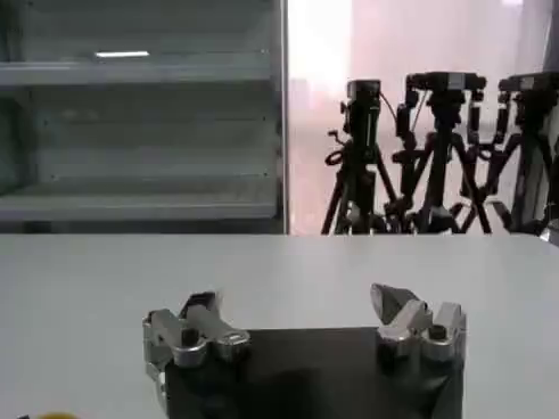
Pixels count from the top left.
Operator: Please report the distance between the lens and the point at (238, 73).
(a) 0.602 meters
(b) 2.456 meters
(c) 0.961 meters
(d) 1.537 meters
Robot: c
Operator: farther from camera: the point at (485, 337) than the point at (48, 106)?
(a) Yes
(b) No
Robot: b
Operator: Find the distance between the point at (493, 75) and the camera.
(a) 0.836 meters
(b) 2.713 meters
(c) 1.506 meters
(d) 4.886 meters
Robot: c
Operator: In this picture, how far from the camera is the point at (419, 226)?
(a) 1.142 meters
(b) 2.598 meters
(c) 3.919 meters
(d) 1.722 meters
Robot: a
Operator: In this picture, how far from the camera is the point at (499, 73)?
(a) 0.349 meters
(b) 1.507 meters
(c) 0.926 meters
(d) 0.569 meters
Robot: b
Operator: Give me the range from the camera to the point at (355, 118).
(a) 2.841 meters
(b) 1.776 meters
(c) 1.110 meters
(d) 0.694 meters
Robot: c
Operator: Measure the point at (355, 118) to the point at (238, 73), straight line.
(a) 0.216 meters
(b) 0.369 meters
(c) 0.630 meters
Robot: b
